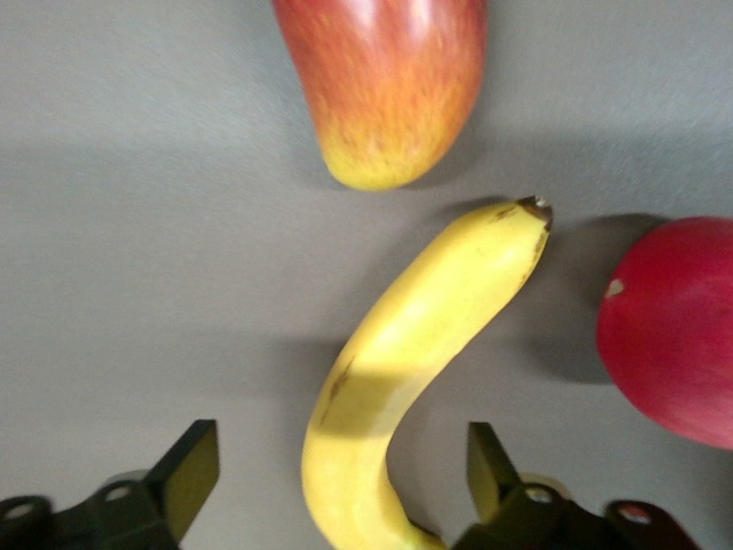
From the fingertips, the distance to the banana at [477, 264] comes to 8 centimetres.
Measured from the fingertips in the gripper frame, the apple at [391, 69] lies 2 centimetres right, 13 centimetres up and 3 centimetres back.
